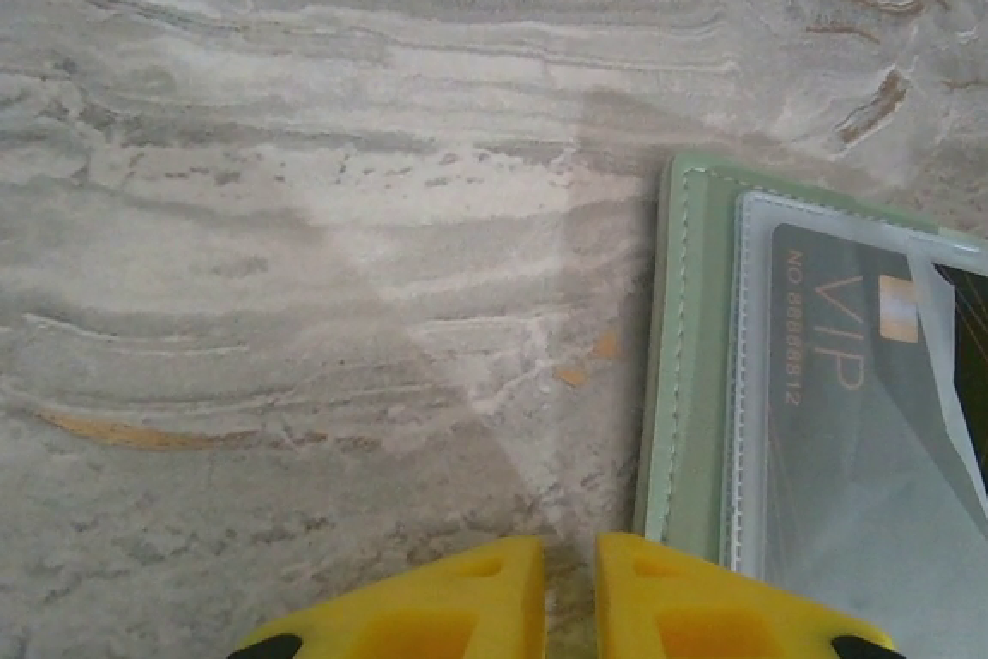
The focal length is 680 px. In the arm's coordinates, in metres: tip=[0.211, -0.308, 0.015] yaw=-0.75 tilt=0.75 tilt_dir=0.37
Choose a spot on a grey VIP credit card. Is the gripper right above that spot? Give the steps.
Grey VIP credit card: at (848, 342)
Where the gripper would land: (559, 567)
Offset right in the picture ≈ 0.049 m
Offset up in the picture ≈ 0.034 m
Picture right, in the arm's axes = (cos(yaw), sin(yaw)) = (cos(-0.75), sin(-0.75)) = (0.732, -0.682)
Picture up, in the arm's axes = (-sin(yaw), cos(yaw)) = (0.682, 0.732)
Move = offset right · picture right + offset up · picture up = 0.049 · (0.732, -0.682) + 0.034 · (0.682, 0.732) = (0.059, -0.009) m
Goal = tip + move = (0.211, -0.308) + (0.059, -0.009) = (0.270, -0.317) m
Length of the move = √(0.059² + (-0.009)²) = 0.060 m
Lined up (within 0.02 m)? 0.060 ≥ 0.02, so no
